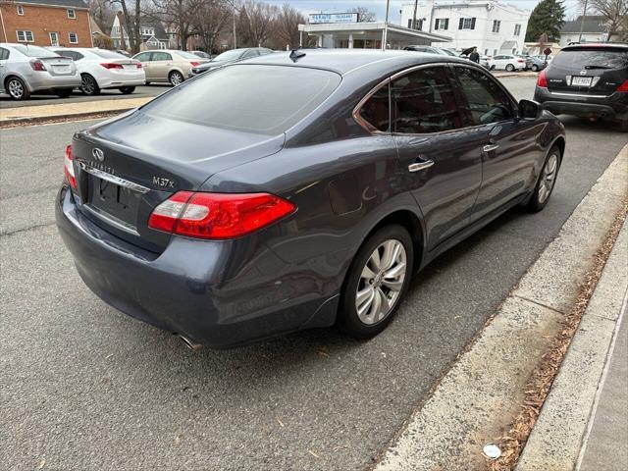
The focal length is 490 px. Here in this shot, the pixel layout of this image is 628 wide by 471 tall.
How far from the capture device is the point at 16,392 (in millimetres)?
2453

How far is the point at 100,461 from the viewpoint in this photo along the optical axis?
207cm

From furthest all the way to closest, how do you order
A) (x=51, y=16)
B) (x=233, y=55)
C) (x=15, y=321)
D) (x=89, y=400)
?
(x=51, y=16)
(x=233, y=55)
(x=15, y=321)
(x=89, y=400)

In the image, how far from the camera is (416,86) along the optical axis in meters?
3.13

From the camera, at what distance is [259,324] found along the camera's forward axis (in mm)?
2254

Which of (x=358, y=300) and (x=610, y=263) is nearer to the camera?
(x=358, y=300)

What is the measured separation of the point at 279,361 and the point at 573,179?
5.78m

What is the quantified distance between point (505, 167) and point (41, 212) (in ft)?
14.2

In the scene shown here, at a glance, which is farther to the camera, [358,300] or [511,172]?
[511,172]

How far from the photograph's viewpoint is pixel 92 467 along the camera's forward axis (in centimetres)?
204

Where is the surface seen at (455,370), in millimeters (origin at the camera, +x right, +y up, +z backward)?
(781, -744, -2695)

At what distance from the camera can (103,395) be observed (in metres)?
2.44

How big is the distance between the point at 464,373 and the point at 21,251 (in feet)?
11.4

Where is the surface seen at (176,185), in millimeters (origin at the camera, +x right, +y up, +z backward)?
(-598, 215, -2121)

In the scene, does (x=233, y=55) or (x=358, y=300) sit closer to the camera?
(x=358, y=300)

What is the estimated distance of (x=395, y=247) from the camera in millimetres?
2914

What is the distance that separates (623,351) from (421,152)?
66.3 inches

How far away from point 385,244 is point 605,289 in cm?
195

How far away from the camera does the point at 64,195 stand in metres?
2.92

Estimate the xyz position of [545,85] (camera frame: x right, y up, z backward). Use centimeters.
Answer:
(486, 315, -1029)

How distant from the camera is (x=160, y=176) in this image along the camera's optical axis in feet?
7.14

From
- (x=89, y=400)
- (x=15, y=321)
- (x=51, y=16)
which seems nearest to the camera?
(x=89, y=400)

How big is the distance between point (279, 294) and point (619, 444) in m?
1.71
